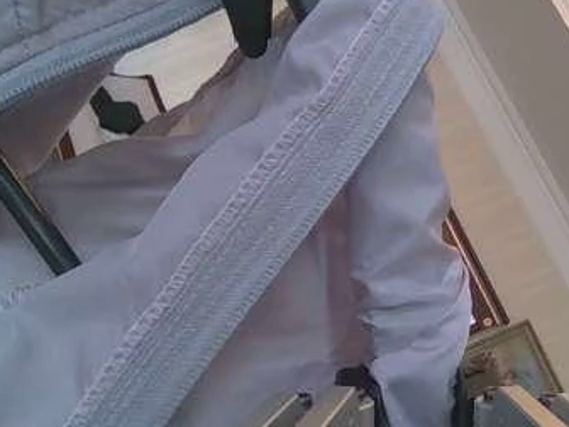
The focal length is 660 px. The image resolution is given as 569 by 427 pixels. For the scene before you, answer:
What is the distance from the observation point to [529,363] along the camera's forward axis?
334.8cm

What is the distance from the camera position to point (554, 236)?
357.2cm

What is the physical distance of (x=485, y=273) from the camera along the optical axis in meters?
3.531

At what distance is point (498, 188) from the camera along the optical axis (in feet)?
12.127

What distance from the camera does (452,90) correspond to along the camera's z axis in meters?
3.937

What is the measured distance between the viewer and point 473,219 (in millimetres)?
3653

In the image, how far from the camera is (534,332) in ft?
11.166

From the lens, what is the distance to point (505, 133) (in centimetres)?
381.1

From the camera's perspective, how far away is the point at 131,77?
4053mm
